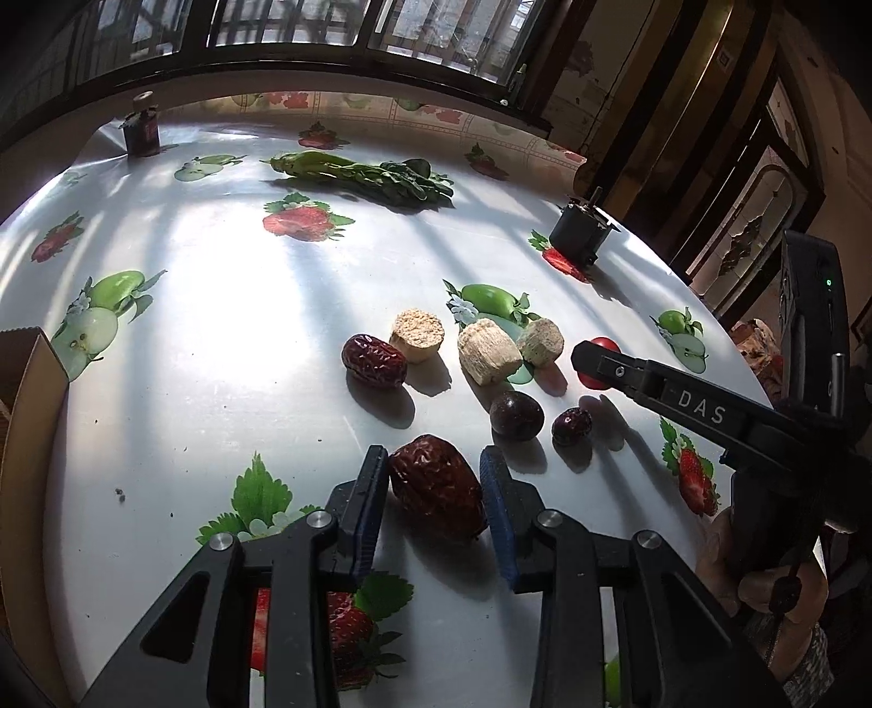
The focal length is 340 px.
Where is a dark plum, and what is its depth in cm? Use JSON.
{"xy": [516, 415], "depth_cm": 15.1}
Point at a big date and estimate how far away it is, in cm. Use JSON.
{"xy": [438, 486], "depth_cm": 11.2}
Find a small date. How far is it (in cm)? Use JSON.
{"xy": [572, 426], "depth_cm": 16.2}
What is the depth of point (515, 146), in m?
0.479
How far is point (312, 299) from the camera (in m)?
0.180
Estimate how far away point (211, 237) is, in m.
0.189
